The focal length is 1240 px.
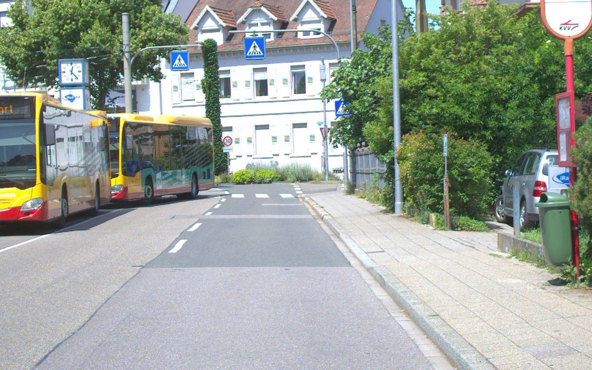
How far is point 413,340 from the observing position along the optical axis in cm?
1050

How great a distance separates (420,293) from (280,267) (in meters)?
4.60

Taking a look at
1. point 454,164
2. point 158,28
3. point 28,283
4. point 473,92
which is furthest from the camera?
point 158,28

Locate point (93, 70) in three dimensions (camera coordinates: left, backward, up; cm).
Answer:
(781, -4785, 437)

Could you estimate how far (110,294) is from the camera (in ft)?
46.3

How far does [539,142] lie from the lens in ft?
91.2

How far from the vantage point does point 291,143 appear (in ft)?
257

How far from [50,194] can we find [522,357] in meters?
18.3

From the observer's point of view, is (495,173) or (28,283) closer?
(28,283)

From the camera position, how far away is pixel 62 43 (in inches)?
2255

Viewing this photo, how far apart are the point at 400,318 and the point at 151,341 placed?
2.79 metres

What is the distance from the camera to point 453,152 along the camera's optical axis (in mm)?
23607

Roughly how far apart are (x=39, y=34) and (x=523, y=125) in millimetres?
34887

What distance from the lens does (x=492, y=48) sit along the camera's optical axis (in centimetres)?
2757

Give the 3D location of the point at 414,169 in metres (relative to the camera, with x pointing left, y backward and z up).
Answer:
(-2.47, -26.07, 0.33)

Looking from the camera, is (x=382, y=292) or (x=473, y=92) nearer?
(x=382, y=292)

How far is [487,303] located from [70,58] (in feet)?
154

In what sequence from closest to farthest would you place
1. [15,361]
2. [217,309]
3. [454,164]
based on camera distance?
[15,361], [217,309], [454,164]

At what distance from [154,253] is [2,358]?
10.4m

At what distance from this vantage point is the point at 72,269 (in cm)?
1716

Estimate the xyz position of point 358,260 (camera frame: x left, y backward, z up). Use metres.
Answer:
(-0.93, -18.60, -1.11)

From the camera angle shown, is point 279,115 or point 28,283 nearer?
point 28,283

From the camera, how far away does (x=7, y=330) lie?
11.1 metres
